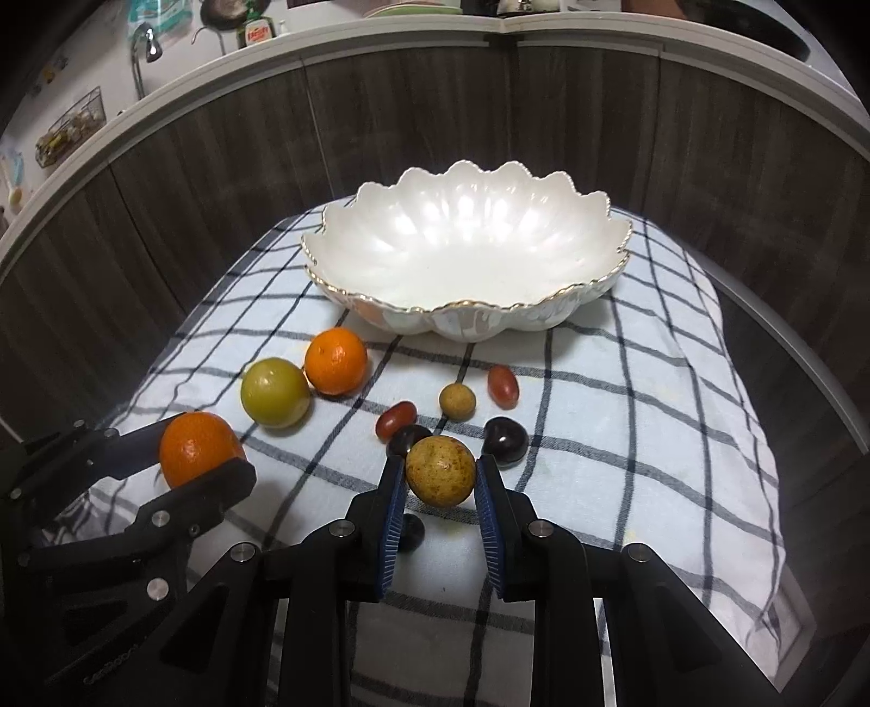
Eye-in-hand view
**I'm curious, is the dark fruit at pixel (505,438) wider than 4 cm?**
No

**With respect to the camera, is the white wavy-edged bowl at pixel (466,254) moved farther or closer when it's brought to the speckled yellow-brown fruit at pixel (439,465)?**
Closer

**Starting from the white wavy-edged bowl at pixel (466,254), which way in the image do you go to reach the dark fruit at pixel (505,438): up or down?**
Down

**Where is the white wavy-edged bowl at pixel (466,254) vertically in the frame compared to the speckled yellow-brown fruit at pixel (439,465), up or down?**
Up

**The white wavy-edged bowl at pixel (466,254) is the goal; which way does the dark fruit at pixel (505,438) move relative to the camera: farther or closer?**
Farther

